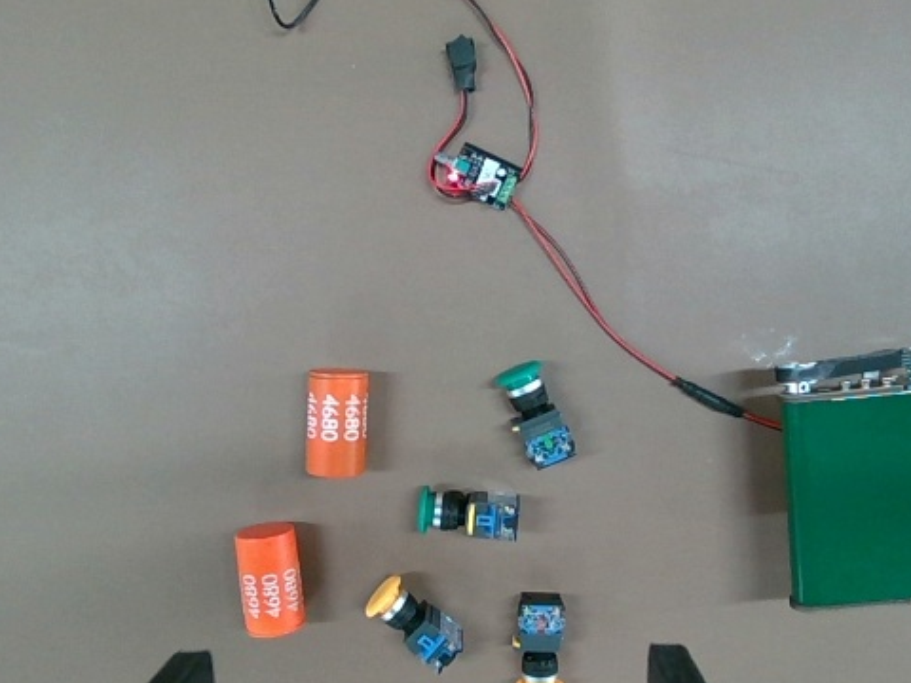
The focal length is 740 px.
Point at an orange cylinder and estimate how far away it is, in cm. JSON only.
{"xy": [334, 387], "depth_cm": 55.2}
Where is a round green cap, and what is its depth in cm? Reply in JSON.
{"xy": [517, 378], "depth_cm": 55.5}
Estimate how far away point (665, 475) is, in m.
0.59
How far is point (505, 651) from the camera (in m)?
0.61
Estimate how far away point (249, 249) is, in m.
0.58
